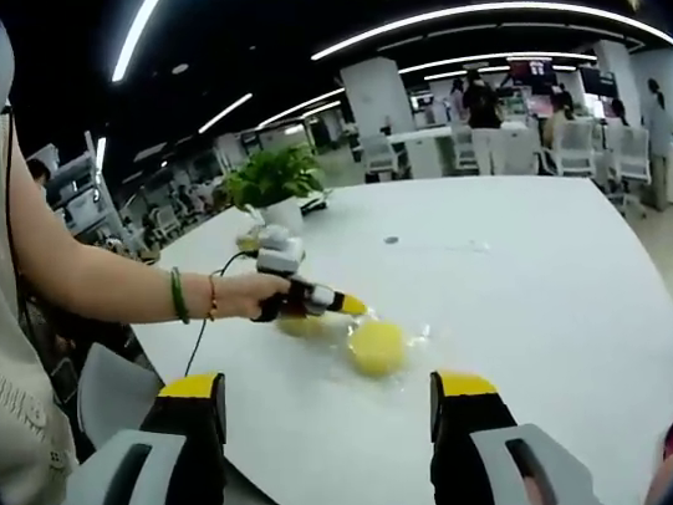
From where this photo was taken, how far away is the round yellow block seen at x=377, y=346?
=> Around 32.9cm.
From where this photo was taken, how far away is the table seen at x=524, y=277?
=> Around 39.3cm.
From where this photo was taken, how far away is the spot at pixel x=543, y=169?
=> Around 205.4cm.
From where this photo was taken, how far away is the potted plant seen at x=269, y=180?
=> Around 83.7cm.
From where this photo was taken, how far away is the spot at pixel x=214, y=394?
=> Around 8.0cm.
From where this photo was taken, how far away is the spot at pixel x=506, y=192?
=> Around 74.6cm.
